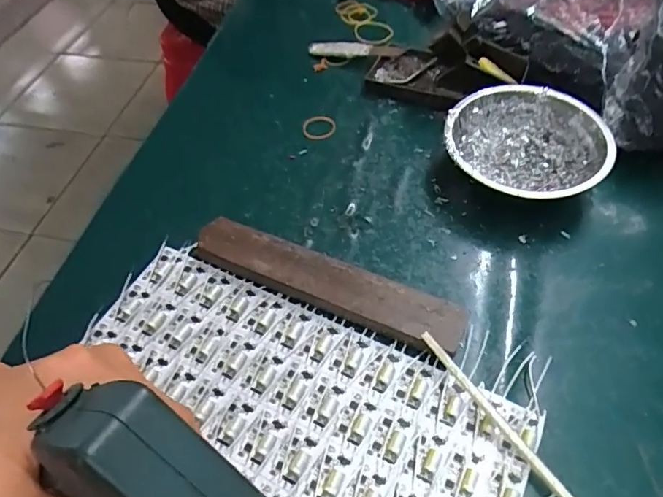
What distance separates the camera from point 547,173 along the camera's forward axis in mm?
395

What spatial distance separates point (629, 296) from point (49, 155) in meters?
1.618

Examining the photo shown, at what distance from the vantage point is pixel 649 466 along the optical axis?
0.875 feet

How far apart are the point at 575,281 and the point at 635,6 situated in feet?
0.895

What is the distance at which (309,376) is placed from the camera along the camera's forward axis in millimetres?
315

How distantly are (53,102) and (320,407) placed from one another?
77.99 inches

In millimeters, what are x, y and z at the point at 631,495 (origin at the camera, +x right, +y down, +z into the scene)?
(165, 135, 260)

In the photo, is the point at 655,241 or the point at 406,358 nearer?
the point at 406,358

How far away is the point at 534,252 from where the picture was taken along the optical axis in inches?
14.13

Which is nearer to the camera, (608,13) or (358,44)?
(608,13)

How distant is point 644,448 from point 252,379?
9.32 inches

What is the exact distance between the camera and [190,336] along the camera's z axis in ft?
1.103

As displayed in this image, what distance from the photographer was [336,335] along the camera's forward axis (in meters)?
0.329

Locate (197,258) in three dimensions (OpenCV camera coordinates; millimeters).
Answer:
(-102, 8, 374)

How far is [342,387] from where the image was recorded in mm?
309

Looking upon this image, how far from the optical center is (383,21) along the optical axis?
0.528 meters

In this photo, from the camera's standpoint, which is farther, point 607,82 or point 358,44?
point 358,44

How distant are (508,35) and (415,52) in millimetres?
89

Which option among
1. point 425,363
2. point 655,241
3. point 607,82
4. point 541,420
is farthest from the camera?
point 607,82

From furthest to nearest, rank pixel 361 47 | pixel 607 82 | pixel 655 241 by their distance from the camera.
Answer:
pixel 361 47 > pixel 607 82 > pixel 655 241

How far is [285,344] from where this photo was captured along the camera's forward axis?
0.328 meters

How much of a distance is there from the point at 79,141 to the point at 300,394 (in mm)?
1483

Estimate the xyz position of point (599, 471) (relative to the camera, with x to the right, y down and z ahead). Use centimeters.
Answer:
(15.1, 12.5, 26.7)
